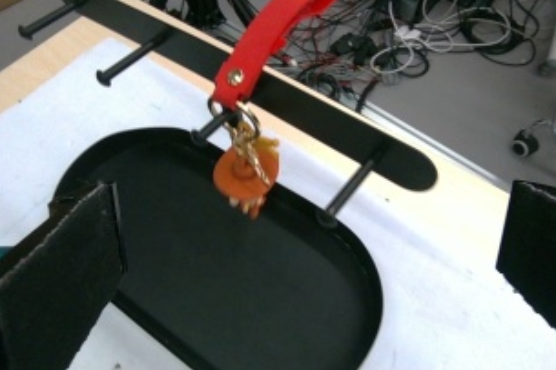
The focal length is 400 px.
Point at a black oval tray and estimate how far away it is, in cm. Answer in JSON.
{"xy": [250, 292], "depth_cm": 31.7}
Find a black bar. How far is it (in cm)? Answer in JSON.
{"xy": [104, 75], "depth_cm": 19.4}
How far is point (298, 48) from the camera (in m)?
1.345
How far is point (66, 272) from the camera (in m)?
0.071
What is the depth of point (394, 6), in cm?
136.2
